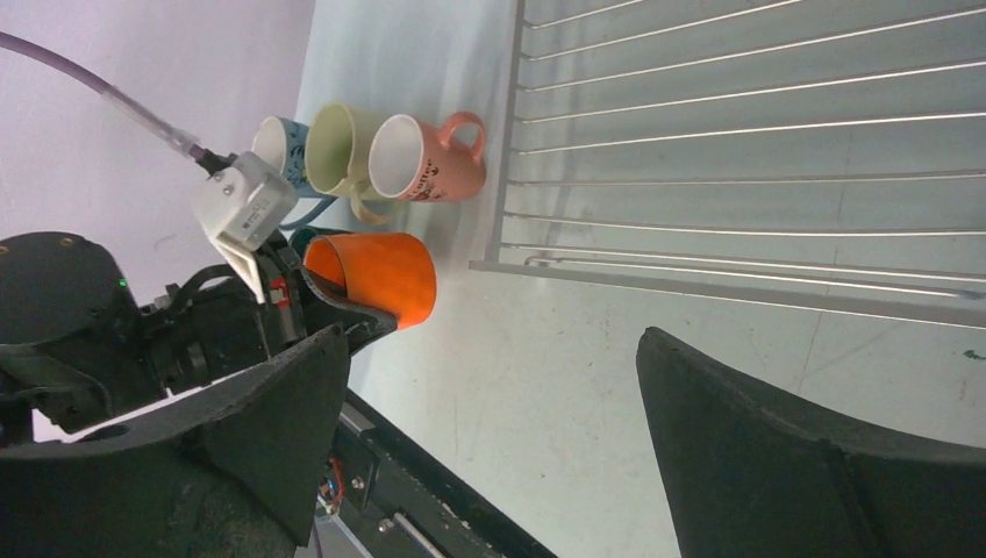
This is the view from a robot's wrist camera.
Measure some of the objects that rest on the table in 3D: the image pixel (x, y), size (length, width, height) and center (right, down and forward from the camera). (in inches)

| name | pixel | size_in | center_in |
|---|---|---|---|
| pink mug | [412, 159] | [3.4, 2.7, 3.4] | [-1.9, -4.2, 17.3] |

